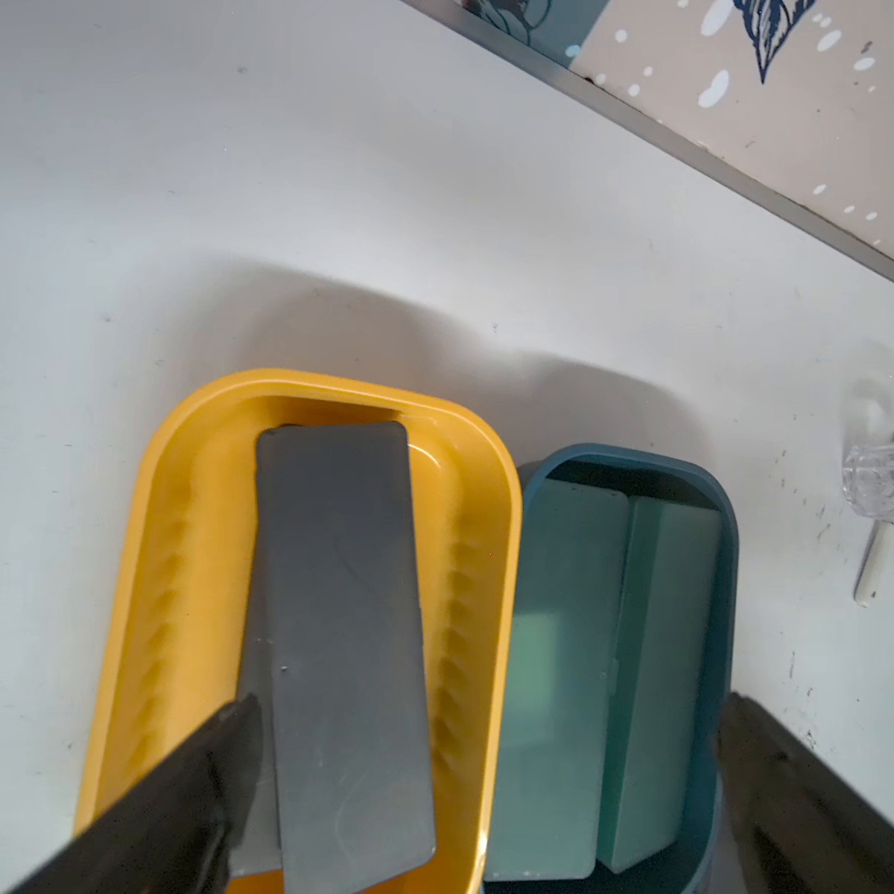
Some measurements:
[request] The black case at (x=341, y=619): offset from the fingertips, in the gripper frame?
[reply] Left: 6.6 cm; down: 7.9 cm; forward: 10.2 cm
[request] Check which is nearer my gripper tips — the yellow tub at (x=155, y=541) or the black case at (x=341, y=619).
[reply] The black case
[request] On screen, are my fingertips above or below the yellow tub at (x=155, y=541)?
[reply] Below
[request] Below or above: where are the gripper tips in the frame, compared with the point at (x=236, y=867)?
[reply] Above
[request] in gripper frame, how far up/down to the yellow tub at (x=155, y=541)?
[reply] Down: 3.9 cm
